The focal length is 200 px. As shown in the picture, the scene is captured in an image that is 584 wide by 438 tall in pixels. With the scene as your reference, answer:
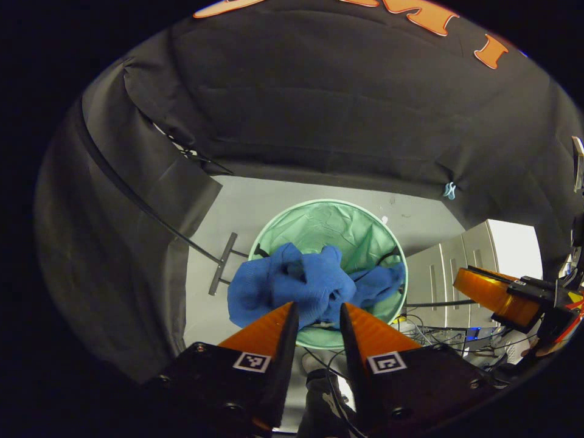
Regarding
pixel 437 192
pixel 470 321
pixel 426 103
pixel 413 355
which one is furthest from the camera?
pixel 437 192

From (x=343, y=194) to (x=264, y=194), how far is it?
436mm

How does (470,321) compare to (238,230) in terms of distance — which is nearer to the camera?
(470,321)

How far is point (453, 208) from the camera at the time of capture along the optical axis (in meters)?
0.945

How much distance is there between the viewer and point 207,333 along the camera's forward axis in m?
0.658

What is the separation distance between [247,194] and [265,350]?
96.4 cm

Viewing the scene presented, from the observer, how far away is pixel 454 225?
100.8 centimetres

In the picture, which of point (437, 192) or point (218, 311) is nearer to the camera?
point (218, 311)

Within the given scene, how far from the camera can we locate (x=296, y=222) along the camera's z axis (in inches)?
17.28

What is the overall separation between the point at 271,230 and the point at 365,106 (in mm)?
551

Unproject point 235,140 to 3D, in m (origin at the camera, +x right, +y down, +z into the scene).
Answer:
(-0.247, -0.367, 0.734)

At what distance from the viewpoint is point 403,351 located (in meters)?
0.061

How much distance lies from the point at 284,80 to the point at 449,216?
1.368 metres

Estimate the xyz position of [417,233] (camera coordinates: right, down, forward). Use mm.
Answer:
(744, 97, 983)

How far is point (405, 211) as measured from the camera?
104.7cm

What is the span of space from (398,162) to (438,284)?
621mm

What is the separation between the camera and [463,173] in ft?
2.165

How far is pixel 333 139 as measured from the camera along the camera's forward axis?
0.693 m

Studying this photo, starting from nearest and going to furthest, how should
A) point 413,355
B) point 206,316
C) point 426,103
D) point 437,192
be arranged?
point 413,355 < point 426,103 < point 206,316 < point 437,192

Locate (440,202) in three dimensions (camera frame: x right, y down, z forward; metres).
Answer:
(1.049, -0.138, 1.086)

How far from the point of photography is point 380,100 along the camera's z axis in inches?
18.83

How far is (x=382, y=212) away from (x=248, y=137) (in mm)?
837
